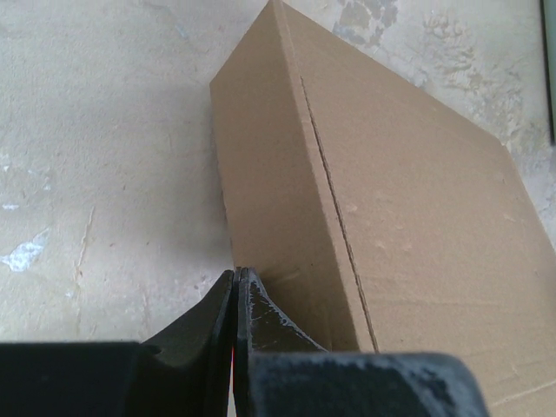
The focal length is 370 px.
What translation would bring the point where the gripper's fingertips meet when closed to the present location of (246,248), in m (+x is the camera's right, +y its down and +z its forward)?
(0.001, -0.008, 0.011)

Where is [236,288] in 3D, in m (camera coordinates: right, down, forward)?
(-0.014, 0.027, 0.127)

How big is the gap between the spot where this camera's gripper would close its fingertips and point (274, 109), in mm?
67

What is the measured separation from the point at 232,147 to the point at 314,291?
0.08 metres

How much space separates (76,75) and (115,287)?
12.8cm

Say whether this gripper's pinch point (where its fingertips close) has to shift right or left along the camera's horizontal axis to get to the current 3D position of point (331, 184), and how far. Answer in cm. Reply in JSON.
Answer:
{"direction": "right", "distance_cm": 3.4}

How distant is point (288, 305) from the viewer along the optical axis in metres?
0.14

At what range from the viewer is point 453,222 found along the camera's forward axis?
0.19 metres

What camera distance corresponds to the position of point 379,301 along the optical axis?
128 mm

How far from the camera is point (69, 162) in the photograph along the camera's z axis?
0.21 meters

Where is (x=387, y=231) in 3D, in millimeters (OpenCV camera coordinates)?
(43, 9, 148)

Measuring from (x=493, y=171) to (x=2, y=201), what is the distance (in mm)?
313

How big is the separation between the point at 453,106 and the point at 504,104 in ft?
0.28

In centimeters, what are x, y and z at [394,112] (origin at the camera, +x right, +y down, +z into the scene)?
(6.1, -5.0, 19.9)

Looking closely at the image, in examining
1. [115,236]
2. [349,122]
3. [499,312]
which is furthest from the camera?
[115,236]

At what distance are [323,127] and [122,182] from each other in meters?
0.14

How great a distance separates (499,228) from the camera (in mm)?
235

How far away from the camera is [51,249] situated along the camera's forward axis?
208 mm

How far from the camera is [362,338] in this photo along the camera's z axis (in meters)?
0.12

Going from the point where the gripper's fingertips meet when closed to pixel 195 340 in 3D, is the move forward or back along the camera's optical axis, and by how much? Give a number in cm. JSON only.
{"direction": "back", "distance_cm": 6.7}

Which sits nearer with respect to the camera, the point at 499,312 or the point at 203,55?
the point at 499,312

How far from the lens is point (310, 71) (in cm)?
15.9

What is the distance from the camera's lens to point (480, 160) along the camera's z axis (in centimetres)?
26.3

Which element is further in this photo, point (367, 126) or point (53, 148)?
point (53, 148)

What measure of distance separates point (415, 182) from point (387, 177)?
0.03 metres

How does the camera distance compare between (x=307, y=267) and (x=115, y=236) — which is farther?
(x=115, y=236)

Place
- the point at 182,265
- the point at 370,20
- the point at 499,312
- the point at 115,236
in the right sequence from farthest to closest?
the point at 370,20
the point at 182,265
the point at 115,236
the point at 499,312
